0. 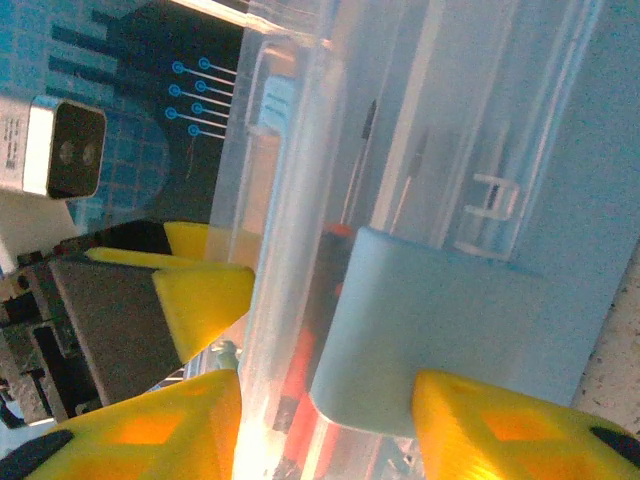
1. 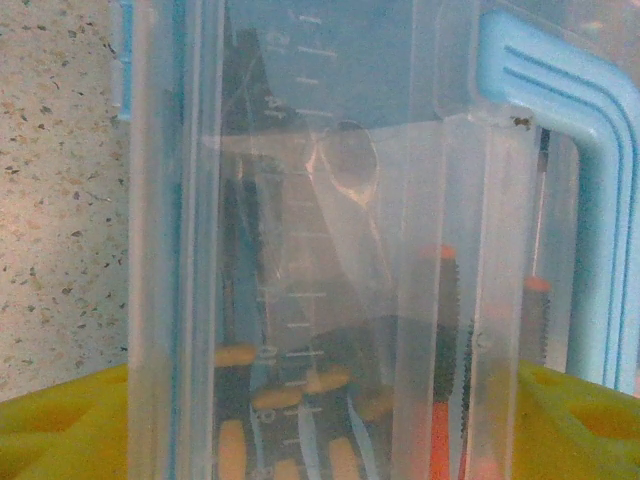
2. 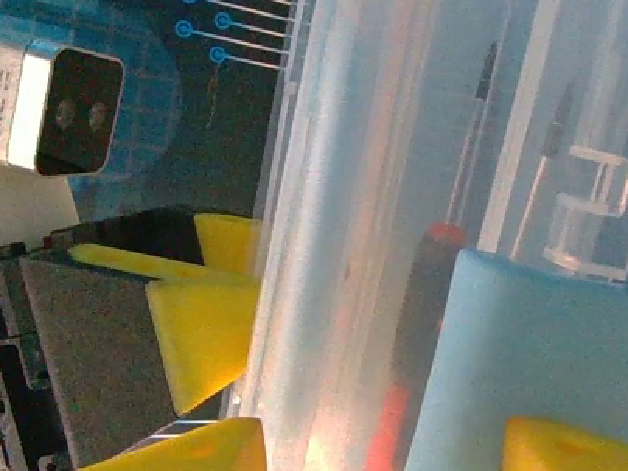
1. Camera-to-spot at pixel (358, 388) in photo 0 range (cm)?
about 9.0 centimeters
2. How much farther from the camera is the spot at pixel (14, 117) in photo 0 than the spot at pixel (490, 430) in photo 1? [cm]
6.7 centimeters
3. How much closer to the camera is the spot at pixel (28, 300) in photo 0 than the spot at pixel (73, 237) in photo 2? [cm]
6.3 centimeters
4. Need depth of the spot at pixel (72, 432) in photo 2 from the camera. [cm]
about 16.1 centimeters
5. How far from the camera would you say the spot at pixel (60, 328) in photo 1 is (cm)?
about 15.4 centimeters
